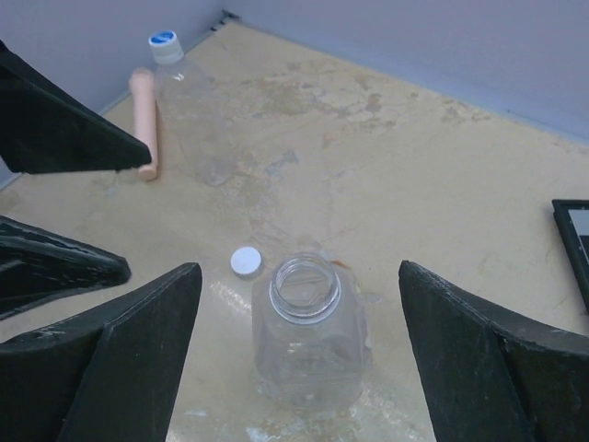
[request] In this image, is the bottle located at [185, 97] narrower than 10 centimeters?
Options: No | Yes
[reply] Yes
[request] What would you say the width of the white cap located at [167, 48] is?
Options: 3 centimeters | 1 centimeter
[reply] 3 centimeters
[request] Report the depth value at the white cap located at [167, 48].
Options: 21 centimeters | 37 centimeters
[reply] 37 centimeters
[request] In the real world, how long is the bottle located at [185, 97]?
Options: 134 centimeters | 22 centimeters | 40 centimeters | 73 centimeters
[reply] 22 centimeters
